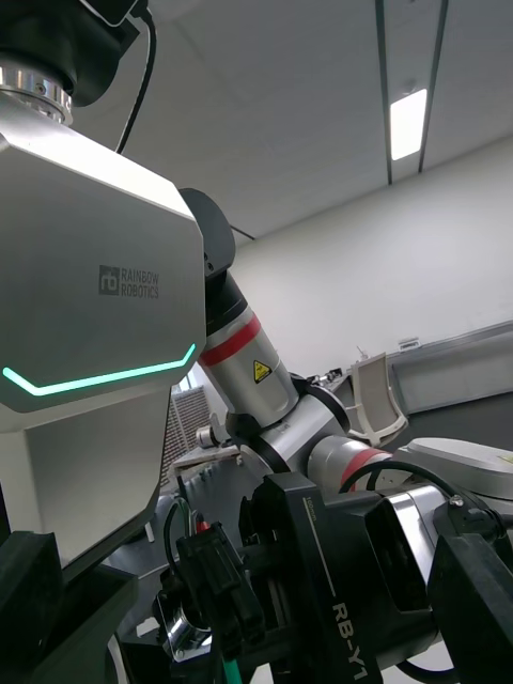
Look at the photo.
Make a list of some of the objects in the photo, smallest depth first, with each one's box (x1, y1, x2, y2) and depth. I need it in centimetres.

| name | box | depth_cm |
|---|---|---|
| beige chair | [346, 354, 408, 447] | 295.0 |
| rectangular ceiling light | [390, 89, 428, 160] | 365.0 |

